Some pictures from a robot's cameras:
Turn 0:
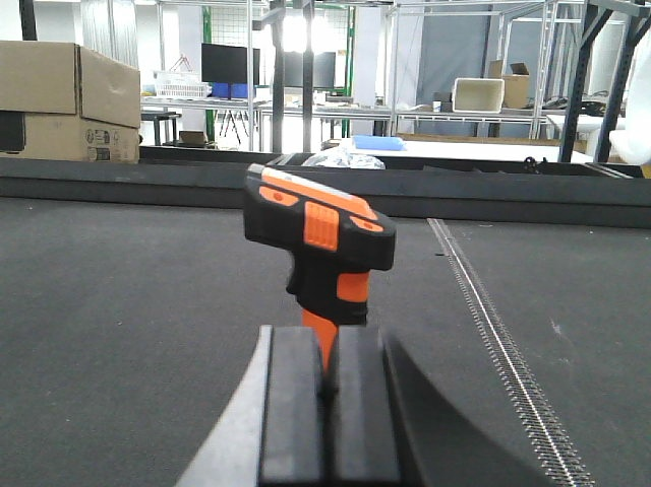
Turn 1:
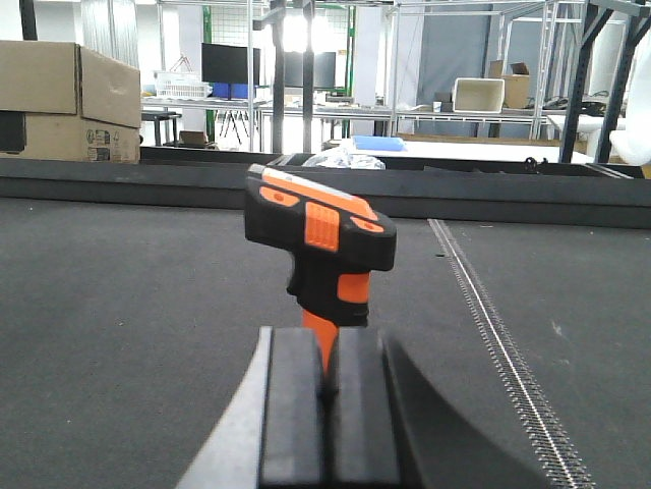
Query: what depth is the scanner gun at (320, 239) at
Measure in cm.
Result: Close to 30.4 cm.
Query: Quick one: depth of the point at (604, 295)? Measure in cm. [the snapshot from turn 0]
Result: It's roughly 61.9 cm from the lens.
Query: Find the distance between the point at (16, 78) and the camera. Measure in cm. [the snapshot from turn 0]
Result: Roughly 95.8 cm from the viewpoint.
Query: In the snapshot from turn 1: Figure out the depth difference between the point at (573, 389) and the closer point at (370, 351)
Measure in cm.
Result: About 31.9 cm.
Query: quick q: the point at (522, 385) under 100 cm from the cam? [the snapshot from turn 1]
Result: yes
